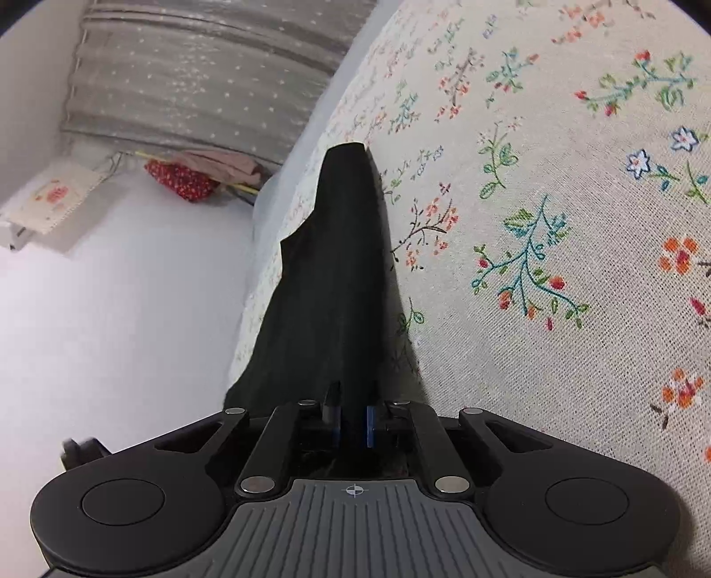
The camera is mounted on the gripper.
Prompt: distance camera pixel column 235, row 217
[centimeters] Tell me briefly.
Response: Around 244.7 centimetres.

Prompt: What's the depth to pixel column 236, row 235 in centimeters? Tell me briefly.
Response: Somewhere near 231.9 centimetres.

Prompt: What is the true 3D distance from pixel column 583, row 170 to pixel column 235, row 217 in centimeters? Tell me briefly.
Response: Just about 268.2 centimetres.

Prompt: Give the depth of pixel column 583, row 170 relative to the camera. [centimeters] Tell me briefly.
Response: Approximately 8.4 centimetres.

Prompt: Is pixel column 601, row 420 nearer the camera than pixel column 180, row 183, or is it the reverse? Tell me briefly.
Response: Should be pixel column 601, row 420.

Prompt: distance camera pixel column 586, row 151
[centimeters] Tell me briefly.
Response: 8.3 centimetres from the camera.

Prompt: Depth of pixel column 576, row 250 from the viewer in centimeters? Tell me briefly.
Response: It's about 8.5 centimetres away.

